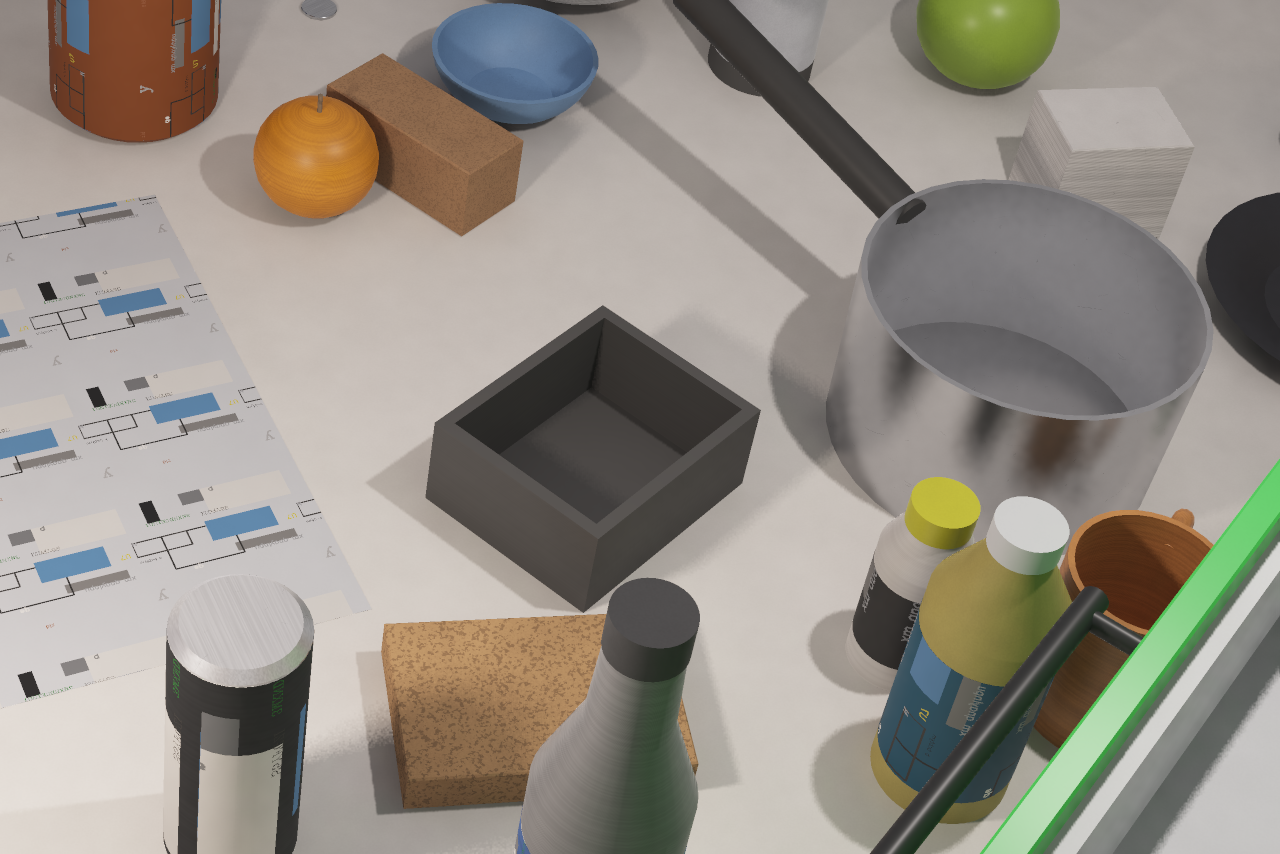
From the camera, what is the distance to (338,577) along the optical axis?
1.073 meters

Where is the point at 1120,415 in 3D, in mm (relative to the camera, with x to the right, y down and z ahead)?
(216, -5, 1085)

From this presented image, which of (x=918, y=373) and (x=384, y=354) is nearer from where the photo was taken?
(x=918, y=373)

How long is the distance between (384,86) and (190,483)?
271 millimetres

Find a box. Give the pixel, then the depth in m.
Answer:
[433, 144], 1.234 m

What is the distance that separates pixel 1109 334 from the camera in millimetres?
1225

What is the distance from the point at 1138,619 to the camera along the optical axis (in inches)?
43.09

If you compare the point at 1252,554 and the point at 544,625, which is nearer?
the point at 1252,554

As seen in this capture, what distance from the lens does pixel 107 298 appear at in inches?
46.40

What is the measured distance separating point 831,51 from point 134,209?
1.418 ft

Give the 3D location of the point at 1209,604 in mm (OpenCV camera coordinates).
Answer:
(185, 58, 782)

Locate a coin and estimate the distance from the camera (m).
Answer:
[319,9], 1.371 m

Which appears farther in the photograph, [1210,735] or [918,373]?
[918,373]

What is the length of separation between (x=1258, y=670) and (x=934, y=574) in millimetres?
135

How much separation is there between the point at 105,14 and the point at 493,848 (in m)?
0.485

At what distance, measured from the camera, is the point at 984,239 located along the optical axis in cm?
121.9

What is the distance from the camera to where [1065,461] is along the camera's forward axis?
109.8 centimetres

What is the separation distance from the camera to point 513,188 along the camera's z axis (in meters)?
1.268

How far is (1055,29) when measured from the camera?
138.4 cm
